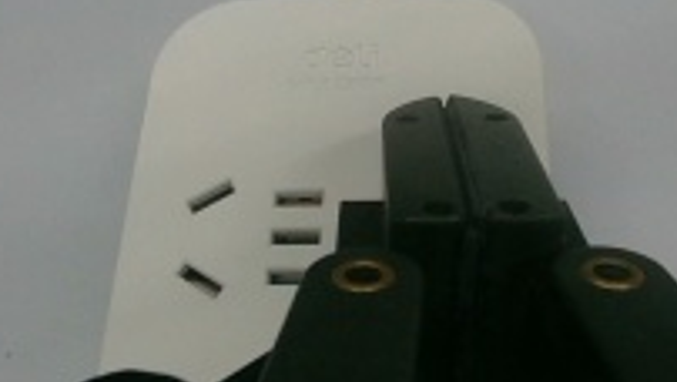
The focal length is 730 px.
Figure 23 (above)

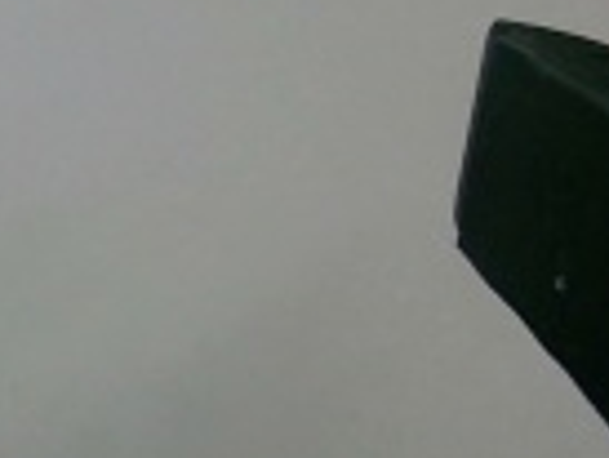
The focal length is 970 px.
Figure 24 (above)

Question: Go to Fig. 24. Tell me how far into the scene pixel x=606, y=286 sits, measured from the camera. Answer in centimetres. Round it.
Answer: 10 cm

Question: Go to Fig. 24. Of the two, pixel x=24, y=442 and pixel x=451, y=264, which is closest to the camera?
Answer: pixel x=24, y=442

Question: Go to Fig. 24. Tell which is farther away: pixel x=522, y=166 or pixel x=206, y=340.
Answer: pixel x=206, y=340

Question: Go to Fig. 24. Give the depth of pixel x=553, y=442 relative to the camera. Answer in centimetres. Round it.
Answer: 20 cm

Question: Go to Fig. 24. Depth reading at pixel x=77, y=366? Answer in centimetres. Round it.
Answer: 19 cm

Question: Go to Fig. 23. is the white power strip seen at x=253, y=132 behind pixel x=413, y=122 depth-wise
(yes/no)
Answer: yes

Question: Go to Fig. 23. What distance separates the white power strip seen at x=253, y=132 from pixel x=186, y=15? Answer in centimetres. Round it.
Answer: 7 cm

